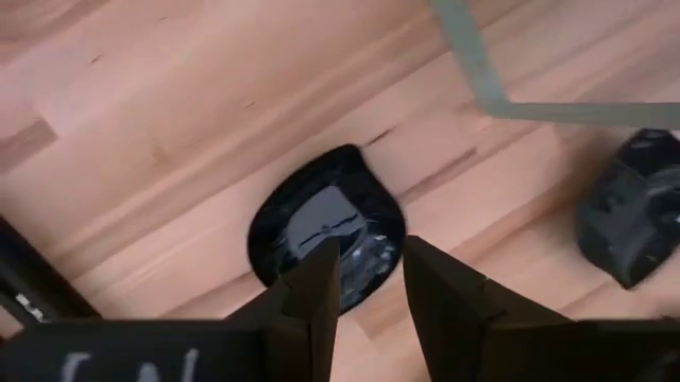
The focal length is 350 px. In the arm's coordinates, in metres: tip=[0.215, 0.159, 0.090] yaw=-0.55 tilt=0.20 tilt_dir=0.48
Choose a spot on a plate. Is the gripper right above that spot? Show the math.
Plate: pixel (318, 212)
Spot straight below the gripper: (347, 204)
Error right in the image ≈ -0.016 m
Error up in the image ≈ -0.005 m
Image right, in the arm's axes = (cos(yaw), sin(yaw)) = (cos(-0.55), sin(-0.55)) = (0.853, -0.523)
Image up, in the arm's axes = (-sin(yaw), cos(yaw)) = (0.523, 0.853)
Move = error right × image right + error up × image up = -0.016 × (0.853, -0.523) + (-0.005) × (0.523, 0.853) = (-0.016, 0.004) m
New position = tip + move = (0.215, 0.159) + (-0.016, 0.004) = (0.199, 0.163) m
Distance to move = √((-0.016)² + 0.004²) = 0.016 m
Lined up (within 0.02 m)? 0.016 < 0.02, so yes
